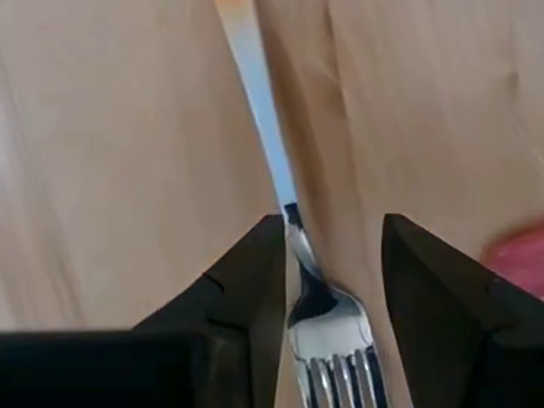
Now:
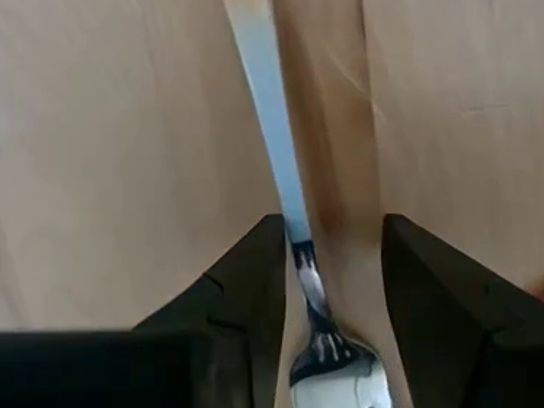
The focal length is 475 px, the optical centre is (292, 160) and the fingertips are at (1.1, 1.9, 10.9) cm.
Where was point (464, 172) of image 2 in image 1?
[423, 144]
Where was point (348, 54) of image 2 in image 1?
[320, 51]
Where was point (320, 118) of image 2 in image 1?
[301, 103]
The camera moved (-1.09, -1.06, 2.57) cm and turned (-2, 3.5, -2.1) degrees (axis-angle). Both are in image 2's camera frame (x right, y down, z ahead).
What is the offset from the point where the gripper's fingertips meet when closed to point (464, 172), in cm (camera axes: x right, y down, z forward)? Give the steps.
In image 1: (423, 144)
Lens distortion: small
Corrected for the turn = (423, 144) rotated by (2, -3.5, 2.1) degrees = (393, 132)
Disparity in x = 393 - 464 = -71 px
Pixels from centre = 393 - 292 = 101 px
Depth = (focal length * move right - pixels from centre * move ahead) / disparity = (475 * (-1.09) - 101 * 2.57) / (-71) = (-517.75 - 259.57) / (-71) = -777.32 / (-71) = 10.9 cm
Right of the camera = (x - centre x) * depth / focal length = (464 - 292) * 10.9 / 475 = 3.9 cm
Down from the camera = (y - centre y) * depth / focal length = (172 - 160) * 10.9 / 475 = 0.3 cm
From the fingertips = (right, down, depth) - fingertips = (3.9, 0.3, 10.9) - (1.1, 1.9, 10.9) = (2.8, -1.6, 0.0) cm
Is that point where the fingertips would close? maybe
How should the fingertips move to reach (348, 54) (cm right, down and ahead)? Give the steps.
In image 1: (320, 51)
Lens distortion: small
Corrected for the turn = (320, 51) rotated by (2, -3.5, 2.1) degrees = (295, 34)
Disparity in x = 295 - 348 = -53 px
Pixels from centre = 295 - 292 = 3 px
Depth = (focal length * move right - pixels from centre * move ahead) / disparity = (475 * (-1.09) - 3 * 2.57) / (-53) = (-517.75 - 7.71) / (-53) = -525.46 / (-53) = 9.9 cm
Right of the camera = (x - centre x) * depth / focal length = (348 - 292) * 9.9 / 475 = 1.2 cm
Down from the camera = (y - centre y) * depth / focal length = (54 - 160) * 9.9 / 475 = -2.2 cm
From the fingertips = (right, down, depth) - fingertips = (1.2, -2.2, 9.9) - (1.1, 1.9, 10.9) = (0.1, -4.1, -1.0) cm
Is that point where the fingertips would close? no
